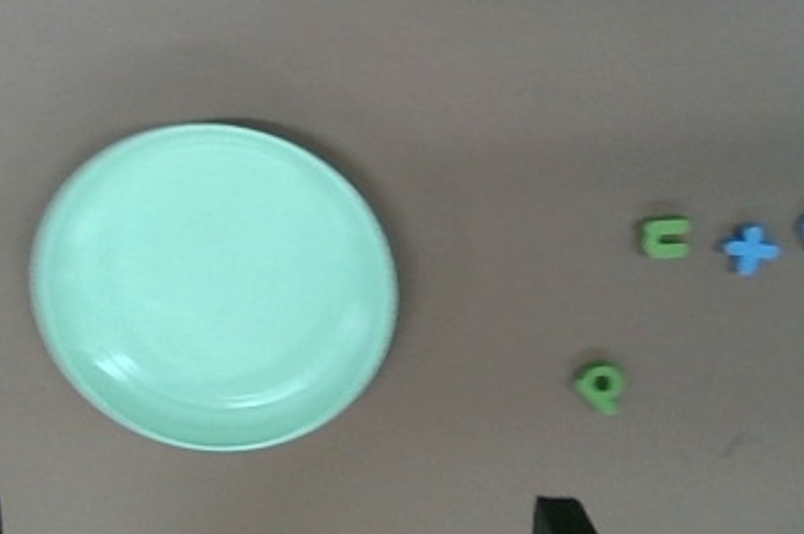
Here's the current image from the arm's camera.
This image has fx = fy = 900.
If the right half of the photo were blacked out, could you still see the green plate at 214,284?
yes
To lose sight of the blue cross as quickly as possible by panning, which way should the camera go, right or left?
left
